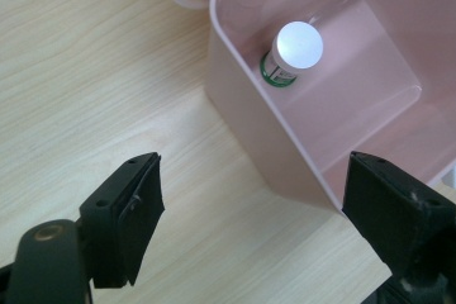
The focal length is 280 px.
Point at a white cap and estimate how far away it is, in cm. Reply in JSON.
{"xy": [298, 43], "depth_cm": 22.3}
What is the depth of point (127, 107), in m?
0.25
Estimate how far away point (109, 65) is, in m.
0.25
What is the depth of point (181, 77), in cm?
26.4
